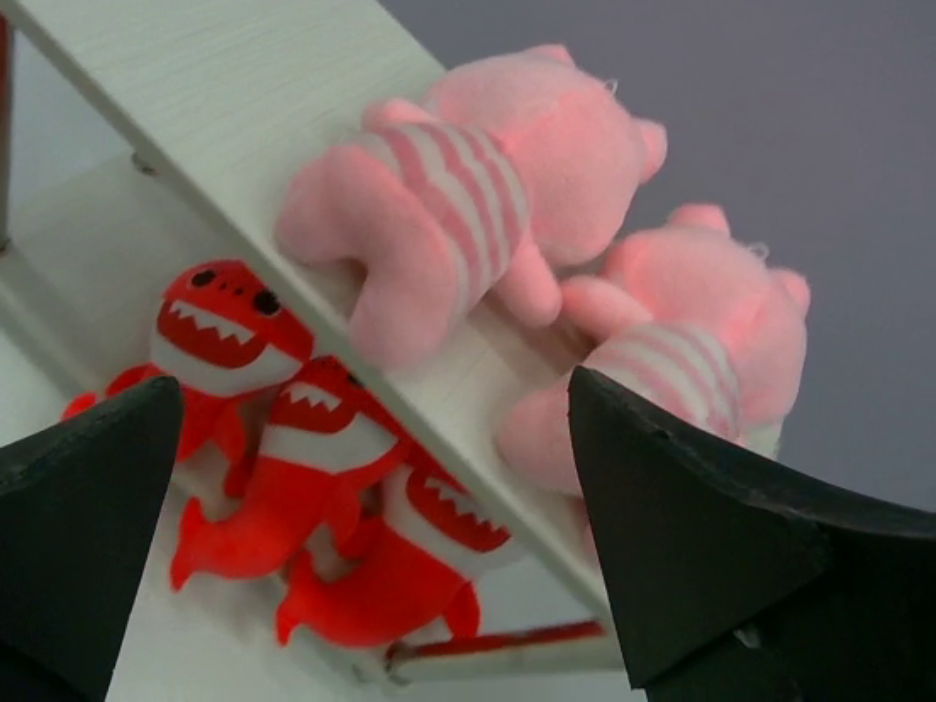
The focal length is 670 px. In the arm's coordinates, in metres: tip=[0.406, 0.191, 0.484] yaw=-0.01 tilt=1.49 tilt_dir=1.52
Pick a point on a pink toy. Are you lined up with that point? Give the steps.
Pink toy: at (473, 192)
Going straight down, the gripper lands at: (228, 519)
Error right in the picture ≈ 0.061 m
Error up in the picture ≈ 0.117 m
Picture right, in the arm's axes = (cos(yaw), sin(yaw)) = (cos(-0.01), sin(-0.01)) = (1.000, -0.010)
Picture up, in the arm's axes = (-sin(yaw), cos(yaw)) = (0.010, 1.000)
Move = error right × picture right + error up × picture up = 0.061 × (1.000, -0.010) + 0.117 × (0.010, 1.000) = (0.062, 0.116) m
Goal = tip + move = (0.406, 0.191) + (0.062, 0.116) = (0.468, 0.307) m
Distance to move = √(0.062² + 0.116²) = 0.132 m
Lined up (within 0.02 m)? 0.132 ≥ 0.02, so no
